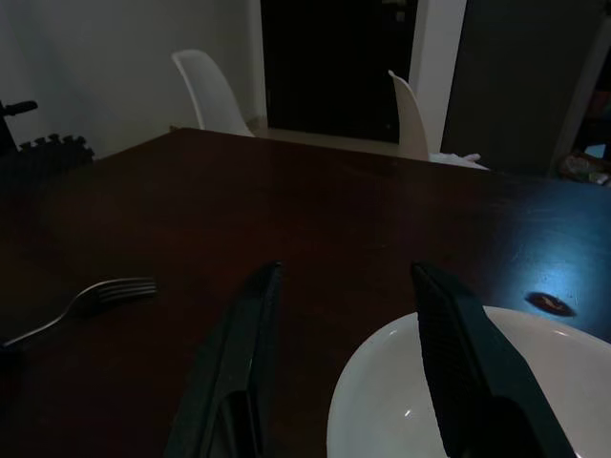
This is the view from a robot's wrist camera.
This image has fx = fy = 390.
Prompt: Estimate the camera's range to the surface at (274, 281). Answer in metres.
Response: 0.096 meters

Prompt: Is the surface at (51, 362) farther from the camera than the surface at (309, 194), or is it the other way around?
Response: The surface at (309, 194)

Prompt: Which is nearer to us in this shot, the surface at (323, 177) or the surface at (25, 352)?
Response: The surface at (25, 352)

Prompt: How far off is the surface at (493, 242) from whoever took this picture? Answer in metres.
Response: 0.331 meters

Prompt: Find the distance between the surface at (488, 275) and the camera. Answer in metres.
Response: 0.291 meters

